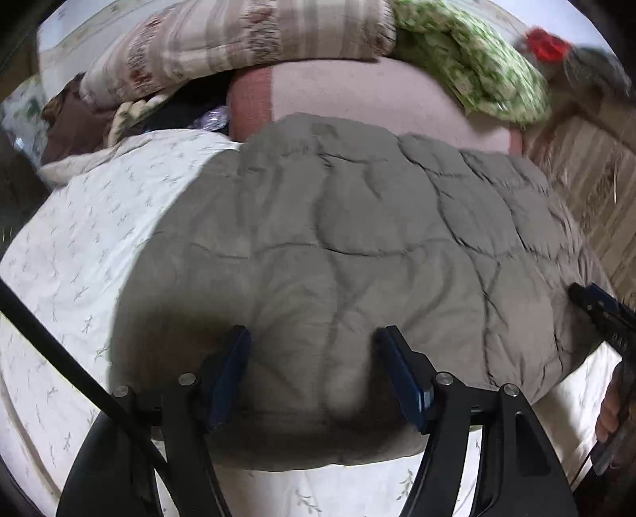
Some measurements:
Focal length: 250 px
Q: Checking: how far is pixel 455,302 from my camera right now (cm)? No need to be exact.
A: About 11 centimeters
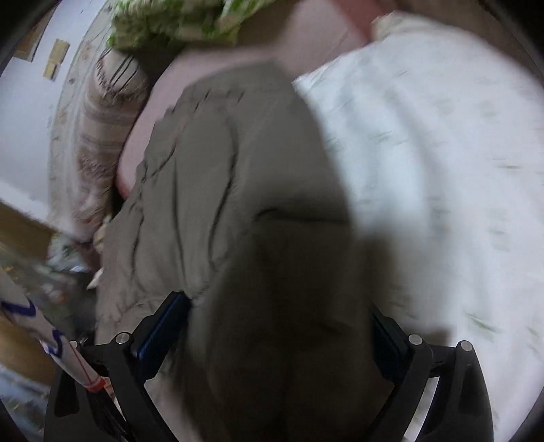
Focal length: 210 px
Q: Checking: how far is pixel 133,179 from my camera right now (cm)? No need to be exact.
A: About 44 centimeters
